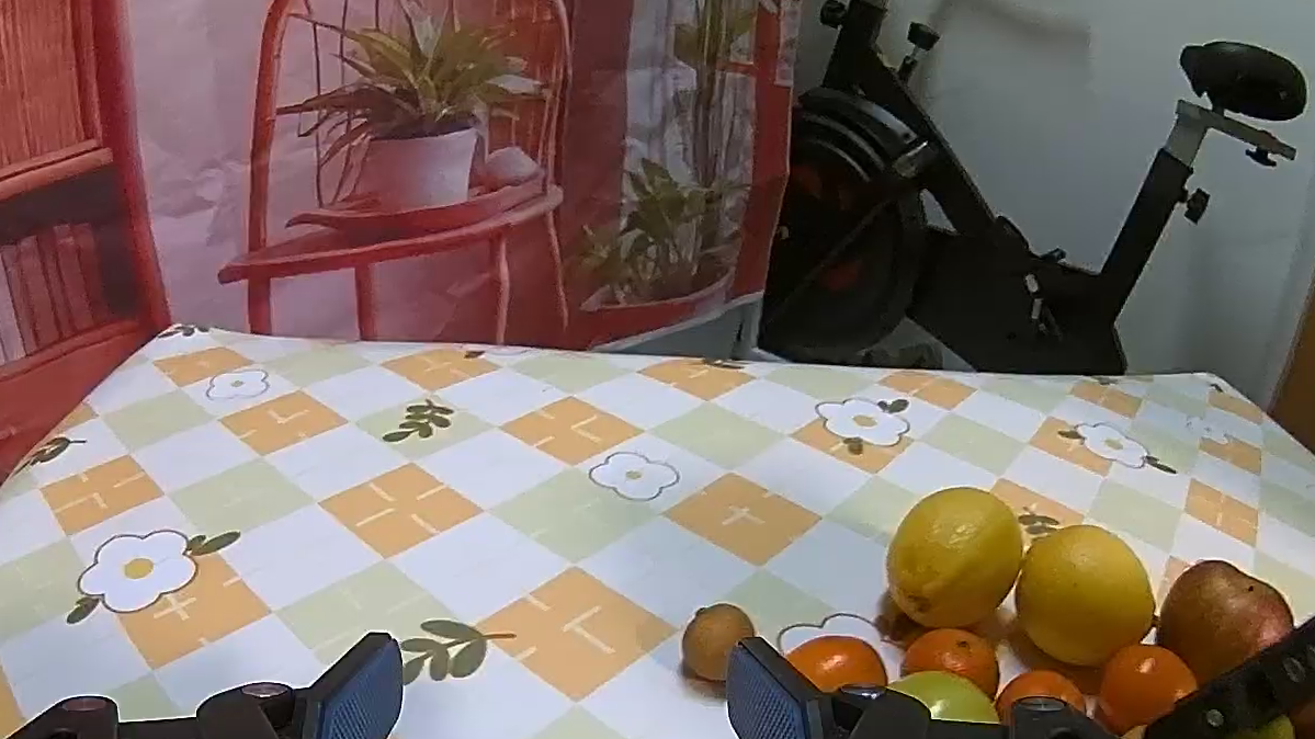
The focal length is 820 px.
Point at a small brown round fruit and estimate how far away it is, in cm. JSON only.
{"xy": [707, 635], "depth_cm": 28.4}
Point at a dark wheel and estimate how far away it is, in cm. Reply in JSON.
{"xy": [836, 313], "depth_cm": 143.7}
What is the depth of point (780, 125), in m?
1.25
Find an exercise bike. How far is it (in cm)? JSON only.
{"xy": [860, 263], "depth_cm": 136.8}
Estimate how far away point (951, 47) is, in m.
1.33
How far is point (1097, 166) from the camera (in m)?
1.19
